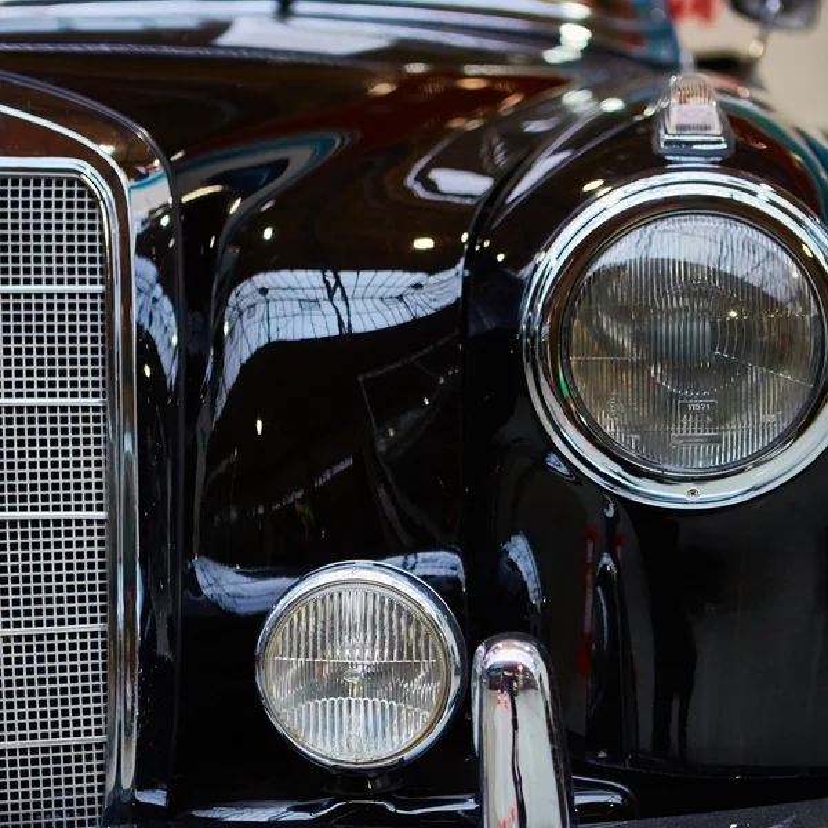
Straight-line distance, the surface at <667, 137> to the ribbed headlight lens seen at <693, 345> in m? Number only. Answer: 0.16
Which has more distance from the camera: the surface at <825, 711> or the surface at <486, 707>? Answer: surface at <825, 711>
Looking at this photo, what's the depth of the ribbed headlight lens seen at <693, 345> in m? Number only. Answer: 1.19
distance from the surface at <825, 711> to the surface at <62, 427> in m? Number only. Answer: 0.58
